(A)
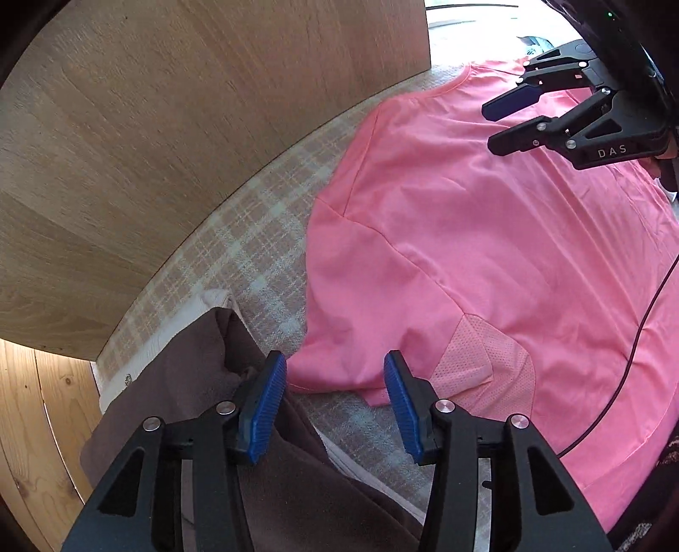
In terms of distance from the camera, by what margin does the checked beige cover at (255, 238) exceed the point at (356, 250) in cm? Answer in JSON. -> {"estimate_cm": 3.5}
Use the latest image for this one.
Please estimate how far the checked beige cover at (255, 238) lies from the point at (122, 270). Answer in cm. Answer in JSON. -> {"estimate_cm": 15.5}
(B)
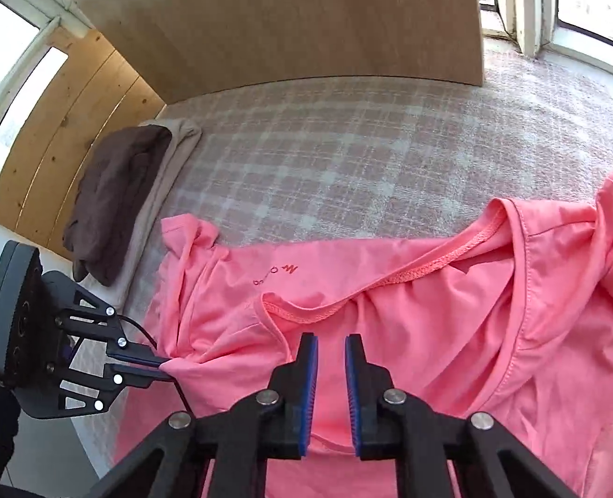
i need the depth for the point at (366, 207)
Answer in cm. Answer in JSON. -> {"estimate_cm": 20.5}
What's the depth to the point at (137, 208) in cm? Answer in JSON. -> {"estimate_cm": 27.7}
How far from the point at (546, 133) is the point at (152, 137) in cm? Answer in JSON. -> {"estimate_cm": 37.2}
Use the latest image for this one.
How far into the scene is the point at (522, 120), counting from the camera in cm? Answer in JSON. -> {"estimate_cm": 16.2}
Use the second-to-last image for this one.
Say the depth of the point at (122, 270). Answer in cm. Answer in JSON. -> {"estimate_cm": 20.4}
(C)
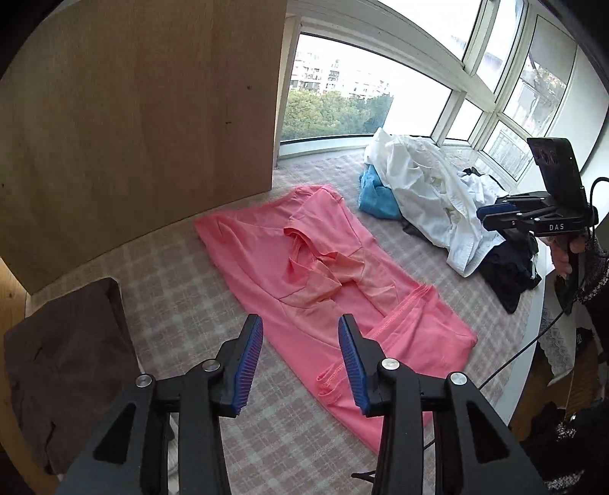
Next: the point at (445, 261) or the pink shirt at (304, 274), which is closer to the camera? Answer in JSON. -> {"estimate": "pink shirt at (304, 274)"}
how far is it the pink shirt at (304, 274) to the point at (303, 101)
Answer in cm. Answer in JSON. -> {"estimate_cm": 41.9}
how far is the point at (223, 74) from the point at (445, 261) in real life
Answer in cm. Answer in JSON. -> {"estimate_cm": 54.1}
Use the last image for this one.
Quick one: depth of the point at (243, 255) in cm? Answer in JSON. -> {"estimate_cm": 35.0}
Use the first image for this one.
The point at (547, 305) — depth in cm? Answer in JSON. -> {"estimate_cm": 15.0}
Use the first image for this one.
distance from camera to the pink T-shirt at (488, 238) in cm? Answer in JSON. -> {"estimate_cm": 17.2}
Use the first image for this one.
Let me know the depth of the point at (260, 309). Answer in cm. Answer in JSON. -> {"estimate_cm": 20.7}
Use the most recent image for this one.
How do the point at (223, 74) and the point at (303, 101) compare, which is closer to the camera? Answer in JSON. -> {"estimate": "point at (223, 74)"}
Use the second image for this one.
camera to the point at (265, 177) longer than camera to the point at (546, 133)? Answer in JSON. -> {"estimate": true}
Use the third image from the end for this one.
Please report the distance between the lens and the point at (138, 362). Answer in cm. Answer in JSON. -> {"estimate_cm": 17.5}
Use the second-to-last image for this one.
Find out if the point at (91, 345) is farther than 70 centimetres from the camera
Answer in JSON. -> {"estimate": false}
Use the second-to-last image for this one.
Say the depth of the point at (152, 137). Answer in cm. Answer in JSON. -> {"estimate_cm": 27.0}
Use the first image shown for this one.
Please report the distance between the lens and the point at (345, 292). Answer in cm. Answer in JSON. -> {"estimate_cm": 18.4}
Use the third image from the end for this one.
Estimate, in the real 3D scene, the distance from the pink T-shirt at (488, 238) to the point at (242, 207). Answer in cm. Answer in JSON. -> {"estimate_cm": 21.9}
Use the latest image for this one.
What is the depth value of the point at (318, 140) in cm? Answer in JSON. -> {"estimate_cm": 59.6}
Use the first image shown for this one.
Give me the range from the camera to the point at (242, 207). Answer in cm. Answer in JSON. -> {"estimate_cm": 23.2}
